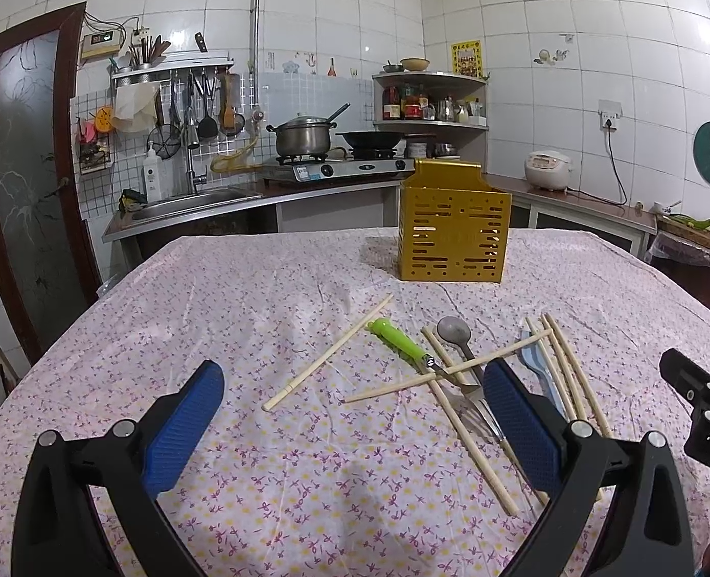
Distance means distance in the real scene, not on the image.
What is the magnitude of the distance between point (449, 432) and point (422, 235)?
27.3cm

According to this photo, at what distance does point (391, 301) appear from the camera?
38.8cm

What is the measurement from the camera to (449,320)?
1.072ft

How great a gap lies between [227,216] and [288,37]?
115.1 cm

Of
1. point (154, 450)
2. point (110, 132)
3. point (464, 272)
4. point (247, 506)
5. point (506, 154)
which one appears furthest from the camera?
point (506, 154)

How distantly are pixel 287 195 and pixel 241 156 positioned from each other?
59.7cm

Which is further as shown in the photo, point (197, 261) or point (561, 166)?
point (561, 166)

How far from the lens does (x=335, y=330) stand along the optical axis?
0.333m

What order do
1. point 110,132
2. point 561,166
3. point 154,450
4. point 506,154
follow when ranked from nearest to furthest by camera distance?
point 154,450, point 110,132, point 561,166, point 506,154

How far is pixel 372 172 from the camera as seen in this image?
4.439 feet

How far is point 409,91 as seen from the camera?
5.691ft

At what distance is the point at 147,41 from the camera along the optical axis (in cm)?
83.7

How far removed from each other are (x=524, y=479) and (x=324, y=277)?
35.2 cm

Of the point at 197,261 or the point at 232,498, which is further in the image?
the point at 197,261

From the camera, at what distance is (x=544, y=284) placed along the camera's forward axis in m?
0.423

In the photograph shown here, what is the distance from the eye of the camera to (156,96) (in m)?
0.983

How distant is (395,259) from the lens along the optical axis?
50.5 centimetres

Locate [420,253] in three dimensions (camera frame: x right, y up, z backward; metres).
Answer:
(0.090, 0.047, -0.426)

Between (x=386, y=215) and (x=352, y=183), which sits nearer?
(x=352, y=183)

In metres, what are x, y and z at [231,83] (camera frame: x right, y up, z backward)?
(-0.598, 0.988, -1.212)

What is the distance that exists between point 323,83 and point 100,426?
189.8 centimetres

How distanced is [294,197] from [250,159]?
61.5 cm

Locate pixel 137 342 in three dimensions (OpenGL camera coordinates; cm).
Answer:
(-24.5, -6.4, -29.2)
